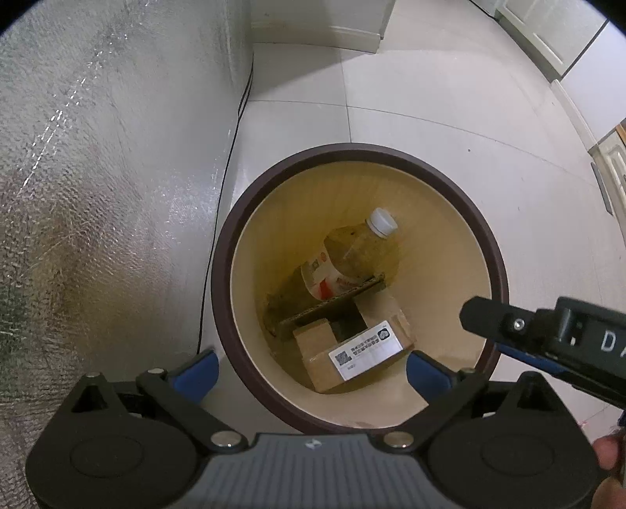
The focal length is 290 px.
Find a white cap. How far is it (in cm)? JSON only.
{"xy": [381, 223], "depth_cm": 29.5}
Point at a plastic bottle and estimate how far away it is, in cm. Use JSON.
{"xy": [357, 253], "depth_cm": 31.9}
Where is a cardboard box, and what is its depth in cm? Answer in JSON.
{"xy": [331, 361], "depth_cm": 32.6}
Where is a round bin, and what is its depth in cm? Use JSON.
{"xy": [324, 188], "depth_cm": 26.0}
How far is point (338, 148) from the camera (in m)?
0.229
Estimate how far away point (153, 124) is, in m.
0.215
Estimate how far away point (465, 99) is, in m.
0.663
